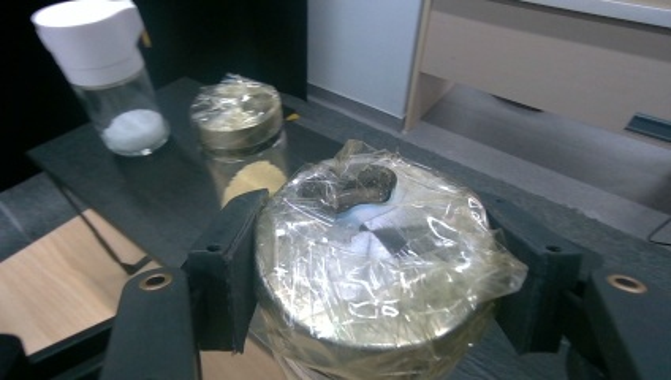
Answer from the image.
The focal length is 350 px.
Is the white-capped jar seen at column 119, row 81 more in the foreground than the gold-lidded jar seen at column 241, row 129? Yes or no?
no
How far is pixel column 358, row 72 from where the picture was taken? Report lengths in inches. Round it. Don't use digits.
seventy-two inches
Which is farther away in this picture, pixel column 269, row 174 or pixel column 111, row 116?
pixel column 111, row 116
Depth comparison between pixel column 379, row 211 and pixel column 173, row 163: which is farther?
pixel column 173, row 163
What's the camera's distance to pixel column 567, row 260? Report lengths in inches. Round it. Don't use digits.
three inches
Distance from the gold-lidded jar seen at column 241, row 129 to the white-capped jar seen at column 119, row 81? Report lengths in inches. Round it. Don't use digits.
six inches
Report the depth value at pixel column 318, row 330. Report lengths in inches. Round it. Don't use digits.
three inches
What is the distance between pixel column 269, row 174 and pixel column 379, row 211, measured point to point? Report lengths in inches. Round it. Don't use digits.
five inches
